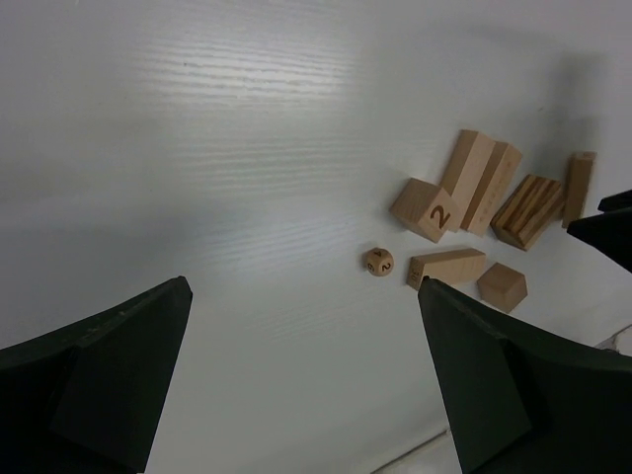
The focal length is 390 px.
1. Is the surface at (x=85, y=383) nearer the camera than the surface at (x=48, y=292) is?
yes
2. Give the depth of the surface at (x=534, y=442) relative to the camera. I need it in millimetres.
about 71 millimeters
3. Straight-line distance, the surface at (x=85, y=383) to the surface at (x=48, y=292)? I need it in millimetres.
about 127 millimeters
4. what depth is the surface at (x=454, y=412) at
I need it in millimetres.
about 111 millimeters
5. Which one is less deep in the scene, the surface at (x=478, y=425) or the surface at (x=356, y=199)?
the surface at (x=478, y=425)
6. the camera and the surface at (x=513, y=403) more than 200 millimeters apart?
no
7. how far away is the surface at (x=356, y=199) from the surface at (x=534, y=442)
I need it in millimetres.
about 198 millimeters
